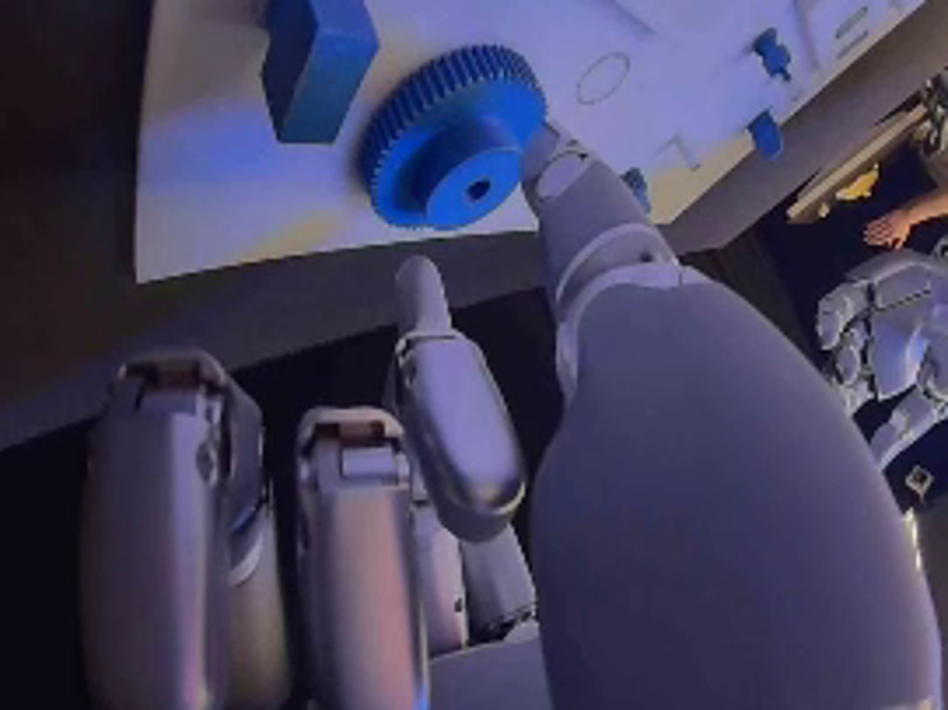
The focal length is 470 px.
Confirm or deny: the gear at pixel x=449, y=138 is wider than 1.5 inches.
yes
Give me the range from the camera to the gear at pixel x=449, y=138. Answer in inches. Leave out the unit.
4.9
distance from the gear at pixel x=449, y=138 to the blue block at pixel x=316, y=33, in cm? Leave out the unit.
6.3
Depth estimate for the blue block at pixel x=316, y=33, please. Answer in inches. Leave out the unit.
2.4
